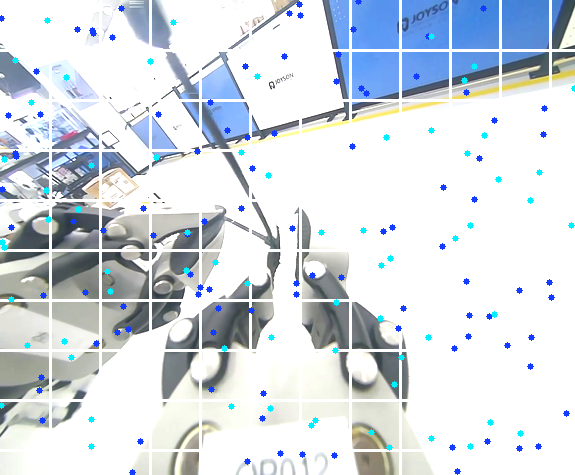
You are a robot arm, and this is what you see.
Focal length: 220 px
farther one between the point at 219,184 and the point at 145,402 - The point at 219,184.
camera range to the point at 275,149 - 2.39 m.
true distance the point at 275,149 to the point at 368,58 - 1.21 m.
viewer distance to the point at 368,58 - 1.84 m.
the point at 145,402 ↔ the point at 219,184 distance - 2.28 m.
